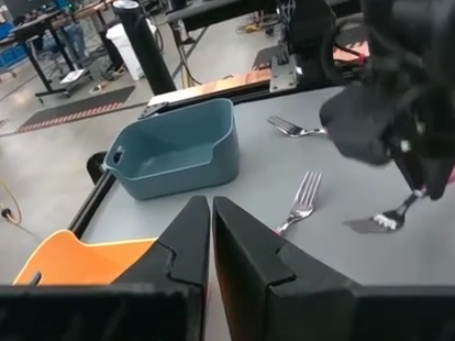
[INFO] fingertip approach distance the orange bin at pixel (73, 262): 27 cm
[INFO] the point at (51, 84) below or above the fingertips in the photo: above
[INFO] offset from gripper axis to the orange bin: 14 cm to the left, 23 cm down
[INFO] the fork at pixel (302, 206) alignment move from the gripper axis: 14 cm to the right, 15 cm down
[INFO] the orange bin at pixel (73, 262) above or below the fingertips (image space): below
